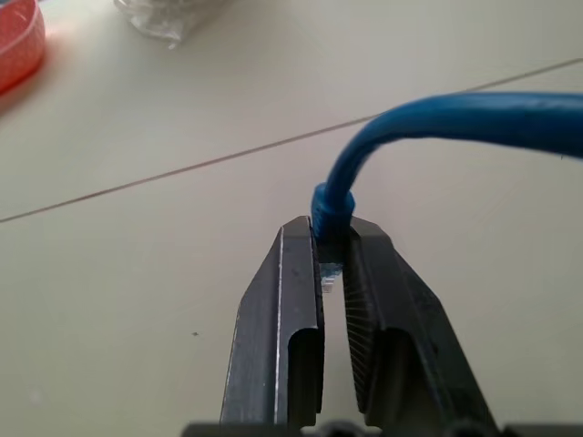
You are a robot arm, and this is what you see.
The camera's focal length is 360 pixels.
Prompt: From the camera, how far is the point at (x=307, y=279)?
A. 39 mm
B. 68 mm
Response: B

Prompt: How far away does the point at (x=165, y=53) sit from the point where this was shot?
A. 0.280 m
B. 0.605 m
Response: A

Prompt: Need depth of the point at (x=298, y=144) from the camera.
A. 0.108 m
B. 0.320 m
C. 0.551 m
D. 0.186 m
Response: D

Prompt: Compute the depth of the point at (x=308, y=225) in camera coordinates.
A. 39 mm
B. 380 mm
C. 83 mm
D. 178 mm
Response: C

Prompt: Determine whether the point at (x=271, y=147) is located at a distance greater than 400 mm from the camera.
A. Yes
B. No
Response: B

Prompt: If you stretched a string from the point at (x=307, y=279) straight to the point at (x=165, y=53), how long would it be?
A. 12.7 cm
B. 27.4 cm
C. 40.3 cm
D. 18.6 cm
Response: B

